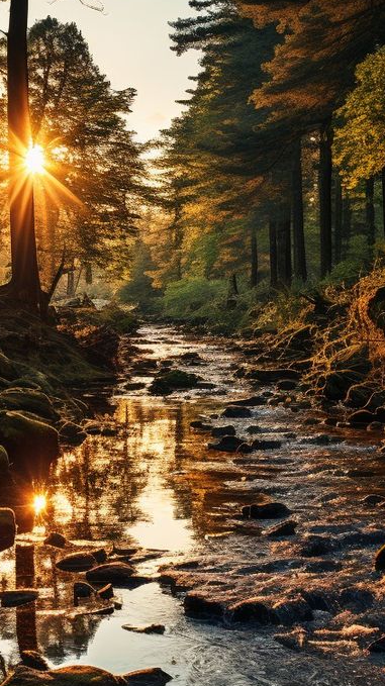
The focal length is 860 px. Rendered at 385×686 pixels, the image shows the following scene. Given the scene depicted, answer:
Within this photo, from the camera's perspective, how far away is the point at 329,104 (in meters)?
27.1

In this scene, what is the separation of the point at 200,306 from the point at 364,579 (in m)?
51.4

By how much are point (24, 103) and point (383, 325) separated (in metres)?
10.8

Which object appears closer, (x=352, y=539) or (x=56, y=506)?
(x=352, y=539)

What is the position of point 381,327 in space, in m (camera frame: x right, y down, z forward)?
(3.62, -0.26, 16.95)

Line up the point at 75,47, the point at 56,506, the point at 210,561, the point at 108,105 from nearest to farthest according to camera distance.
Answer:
the point at 210,561, the point at 56,506, the point at 108,105, the point at 75,47

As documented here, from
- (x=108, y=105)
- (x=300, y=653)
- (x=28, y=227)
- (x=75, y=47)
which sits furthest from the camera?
(x=75, y=47)

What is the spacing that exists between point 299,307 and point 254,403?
37.7ft

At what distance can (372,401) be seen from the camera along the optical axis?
1566 cm

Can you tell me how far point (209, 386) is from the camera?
21.0 meters

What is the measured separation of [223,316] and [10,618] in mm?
39412

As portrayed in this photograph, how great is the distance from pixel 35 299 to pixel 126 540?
15018 mm

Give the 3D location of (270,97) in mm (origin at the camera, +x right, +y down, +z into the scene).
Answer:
(2207, -7032, 25997)

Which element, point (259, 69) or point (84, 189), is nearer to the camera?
point (84, 189)

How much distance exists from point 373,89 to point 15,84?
9333 mm

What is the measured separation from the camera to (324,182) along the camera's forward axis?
30.6 meters

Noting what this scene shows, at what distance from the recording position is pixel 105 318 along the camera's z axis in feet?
126

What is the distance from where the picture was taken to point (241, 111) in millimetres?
37529

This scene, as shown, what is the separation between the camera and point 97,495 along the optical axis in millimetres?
10084

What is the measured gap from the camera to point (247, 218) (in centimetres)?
4435

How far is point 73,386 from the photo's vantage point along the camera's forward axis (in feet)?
66.0

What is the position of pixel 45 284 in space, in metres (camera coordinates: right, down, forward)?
(-11.43, -4.52, 67.02)

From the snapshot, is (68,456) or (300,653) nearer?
(300,653)
